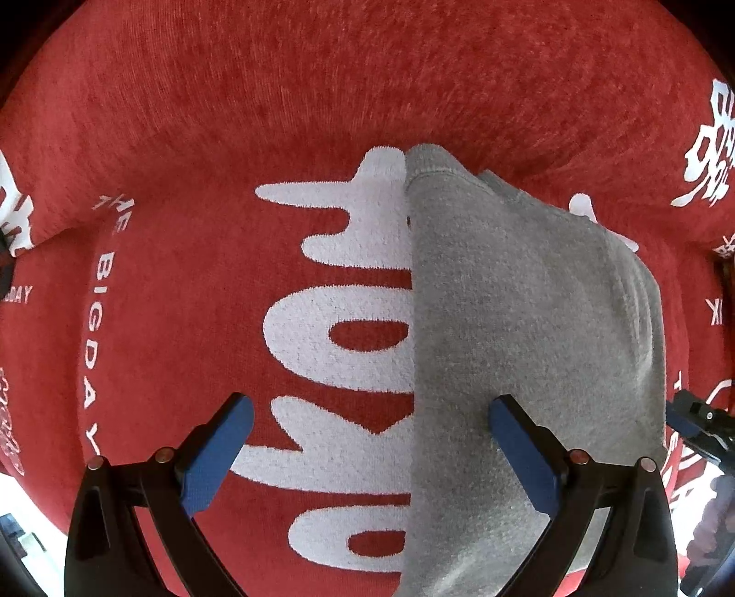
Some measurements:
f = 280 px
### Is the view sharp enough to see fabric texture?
Yes, the weave of the fabric is visible in the middle of the view.

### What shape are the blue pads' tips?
The blue pads taper to rounded tips.

### At what distance from the camera does the red cloth @ (x=322, y=92) appear (cm)?
12.6 centimetres.

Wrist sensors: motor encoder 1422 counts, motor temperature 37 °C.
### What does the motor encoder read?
The motor encoder reads 1422 counts.

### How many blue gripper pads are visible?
Two blue pads.

### quick q: the grey garment @ (x=528, y=345) farther from cam than the big white lettering @ (x=340, y=322)?
No.

### Please determine how far apart the spot at pixel (x=373, y=343) and the spot at pixel (x=238, y=336) are. I need it in cm.
8.9 centimetres.

